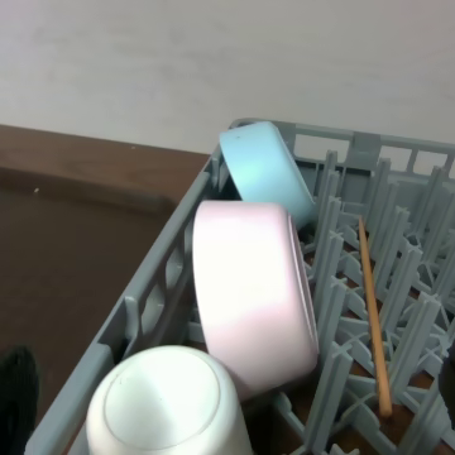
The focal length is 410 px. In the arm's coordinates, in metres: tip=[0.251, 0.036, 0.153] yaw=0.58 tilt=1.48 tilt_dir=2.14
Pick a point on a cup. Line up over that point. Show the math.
Cup: pixel (167, 405)
Going straight down, the gripper lands: below the image
Offset right in the image ≈ -0.022 m
Offset up in the image ≈ 0.032 m
Image right, in the arm's axes = (cos(yaw), sin(yaw)) = (cos(0.58), sin(0.58)) = (0.836, 0.548)
Image up, in the arm's axes = (-sin(yaw), cos(yaw)) = (-0.548, 0.836)
Move = offset right × image right + offset up × image up = -0.022 × (0.836, 0.548) + 0.032 × (-0.548, 0.836) = (-0.036, 0.015) m
Goal = tip + move = (0.251, 0.036) + (-0.036, 0.015) = (0.215, 0.051) m
Distance to move = √((-0.036)² + 0.015²) = 0.039 m
Already lined up (within 0.02 m)? 0.039 ≥ 0.02, so no
